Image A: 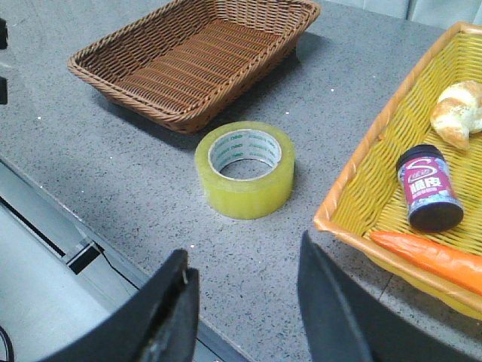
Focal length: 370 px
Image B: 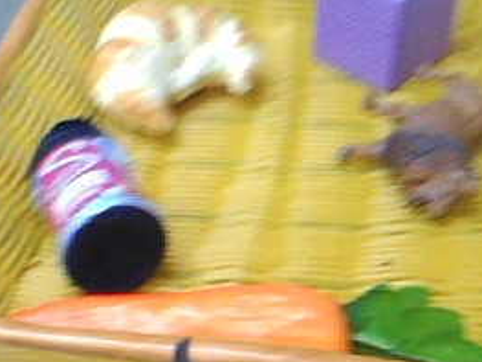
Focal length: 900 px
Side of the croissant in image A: right.
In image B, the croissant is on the left.
